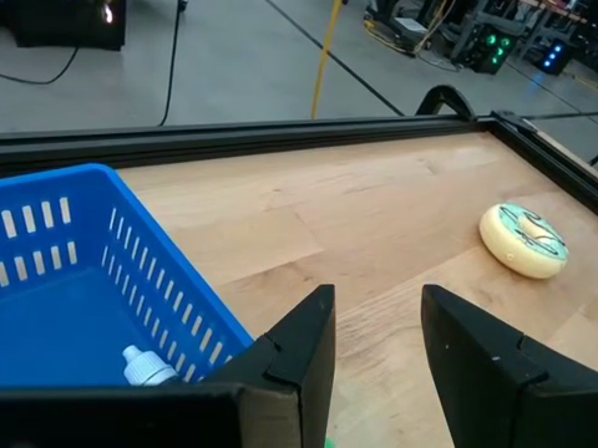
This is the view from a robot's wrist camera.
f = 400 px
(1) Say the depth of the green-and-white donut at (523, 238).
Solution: 328mm
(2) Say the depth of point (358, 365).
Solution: 226mm
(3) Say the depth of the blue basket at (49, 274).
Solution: 207mm
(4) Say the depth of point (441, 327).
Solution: 87mm
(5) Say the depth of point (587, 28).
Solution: 4886mm
